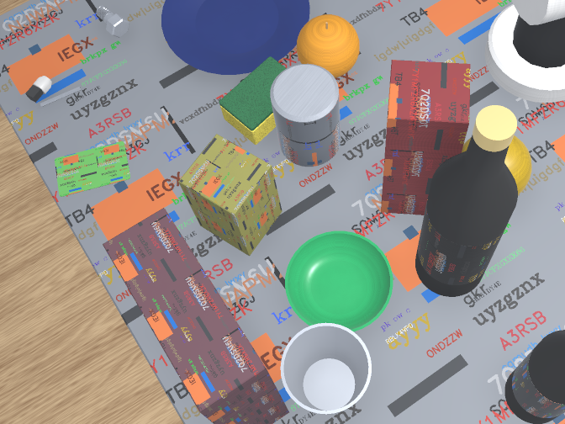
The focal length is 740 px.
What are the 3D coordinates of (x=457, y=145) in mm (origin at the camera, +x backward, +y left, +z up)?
(-679, -163, 62)

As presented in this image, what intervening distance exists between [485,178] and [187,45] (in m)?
0.50

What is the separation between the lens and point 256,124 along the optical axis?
2.808 ft

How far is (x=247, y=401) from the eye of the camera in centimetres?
61.6

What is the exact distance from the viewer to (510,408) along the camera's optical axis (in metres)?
0.73

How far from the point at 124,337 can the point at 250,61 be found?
29.61 inches

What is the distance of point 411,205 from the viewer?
81.2 centimetres

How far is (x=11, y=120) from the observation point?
937 mm

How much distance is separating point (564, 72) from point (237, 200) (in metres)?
0.42

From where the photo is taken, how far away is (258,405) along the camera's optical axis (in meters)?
0.65

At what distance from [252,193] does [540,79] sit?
14.81 inches

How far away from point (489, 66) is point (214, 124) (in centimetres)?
34.5

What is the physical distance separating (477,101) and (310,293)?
31.6cm

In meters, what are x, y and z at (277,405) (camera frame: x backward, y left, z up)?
(-0.699, 0.004, -0.184)

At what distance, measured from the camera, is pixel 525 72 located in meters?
0.86

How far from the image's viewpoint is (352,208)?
844 millimetres

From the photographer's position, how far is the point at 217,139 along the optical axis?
2.506 ft

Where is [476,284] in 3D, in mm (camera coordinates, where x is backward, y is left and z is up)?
(-781, -208, -78)
